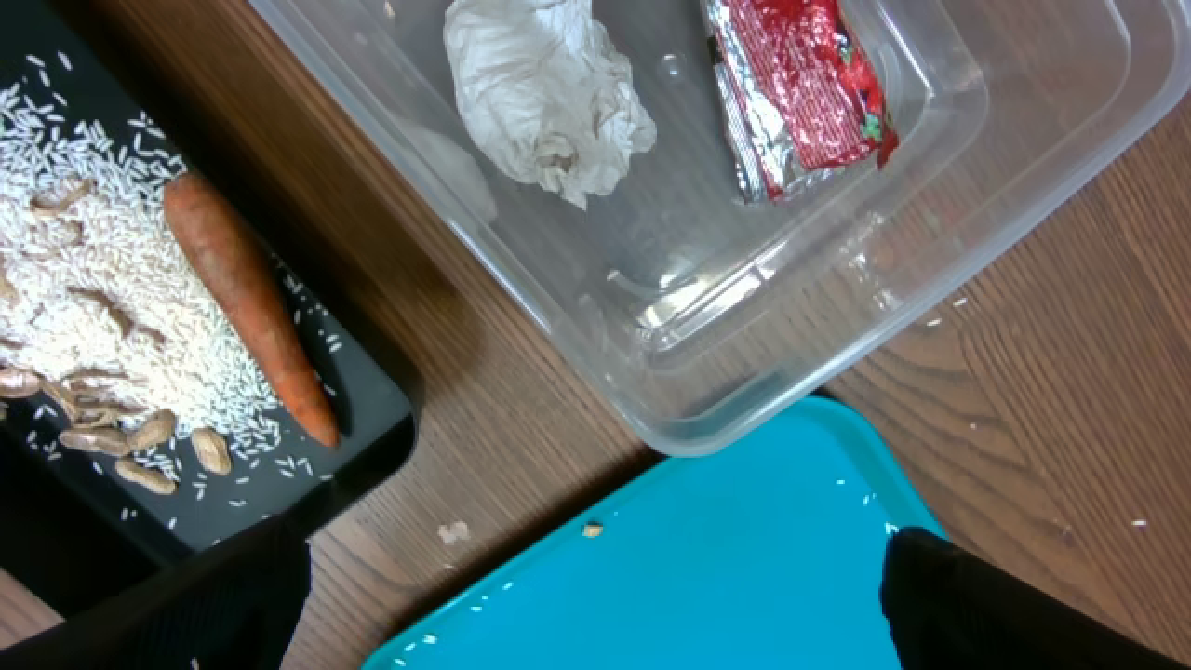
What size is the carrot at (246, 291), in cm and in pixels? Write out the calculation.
True span ≈ 12.6 cm
Opposite edges: (179, 179), (338, 444)
Apparent span = sqrt((338 - 179)^2 + (444 - 179)^2) = 309 px
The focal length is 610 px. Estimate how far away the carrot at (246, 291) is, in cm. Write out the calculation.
Distance = focal length * true span / apparent span = 610 * 12.6 / 309 = 24.9 cm
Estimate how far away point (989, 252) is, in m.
0.168
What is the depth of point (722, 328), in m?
0.275
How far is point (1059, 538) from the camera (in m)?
0.313
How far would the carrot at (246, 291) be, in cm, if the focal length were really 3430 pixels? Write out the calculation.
Distance = focal length * true span / apparent span = 3430 * 12.6 / 309 = 139.9 cm
